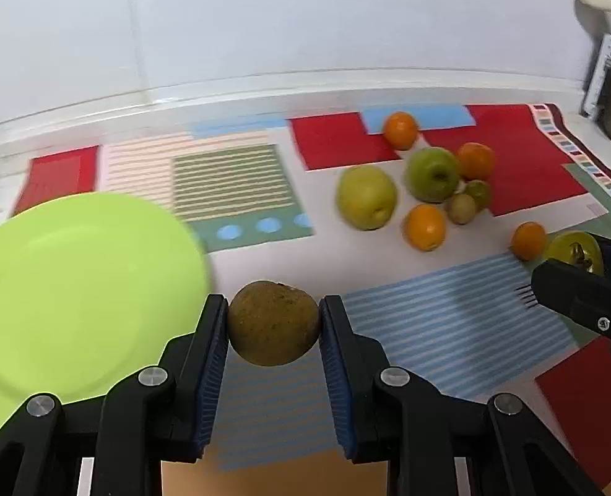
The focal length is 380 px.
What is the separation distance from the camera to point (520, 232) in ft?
0.911

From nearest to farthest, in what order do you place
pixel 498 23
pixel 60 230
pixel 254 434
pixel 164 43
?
pixel 254 434 → pixel 60 230 → pixel 164 43 → pixel 498 23

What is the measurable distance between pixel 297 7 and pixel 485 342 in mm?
350

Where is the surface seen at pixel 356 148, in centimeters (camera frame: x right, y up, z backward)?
(5.4, 10.3, -38.5)

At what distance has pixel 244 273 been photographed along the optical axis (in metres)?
0.266

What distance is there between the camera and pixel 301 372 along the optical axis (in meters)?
0.216

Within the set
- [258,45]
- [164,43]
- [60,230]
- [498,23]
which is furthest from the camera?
[498,23]

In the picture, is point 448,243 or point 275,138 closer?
point 448,243

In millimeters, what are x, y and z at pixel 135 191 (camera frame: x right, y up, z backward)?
(-157, 51, -325)

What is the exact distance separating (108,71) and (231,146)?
0.155 m

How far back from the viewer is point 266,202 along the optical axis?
322 mm

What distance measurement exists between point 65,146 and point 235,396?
32.5 centimetres

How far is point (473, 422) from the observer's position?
0.234ft

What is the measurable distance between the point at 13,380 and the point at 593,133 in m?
0.795

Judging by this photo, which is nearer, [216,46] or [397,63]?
[216,46]

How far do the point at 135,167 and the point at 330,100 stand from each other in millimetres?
225

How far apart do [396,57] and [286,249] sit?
0.286 metres

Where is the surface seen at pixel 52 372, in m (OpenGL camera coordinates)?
(-0.154, -0.083, -0.191)

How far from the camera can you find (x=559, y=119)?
47.4cm

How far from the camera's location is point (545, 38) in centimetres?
43.4

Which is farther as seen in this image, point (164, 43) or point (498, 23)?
point (498, 23)

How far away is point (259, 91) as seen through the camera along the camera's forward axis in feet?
1.271

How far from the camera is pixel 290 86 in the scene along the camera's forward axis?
395 millimetres
